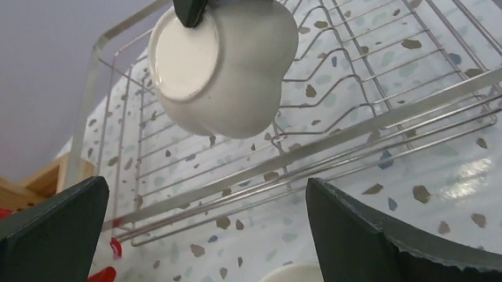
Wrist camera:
[INFO] sideways alignment to the white bowl near (218, 71): Right by 0.5 cm.
[INFO] the dish rack near (387, 82) lateral side: Right.
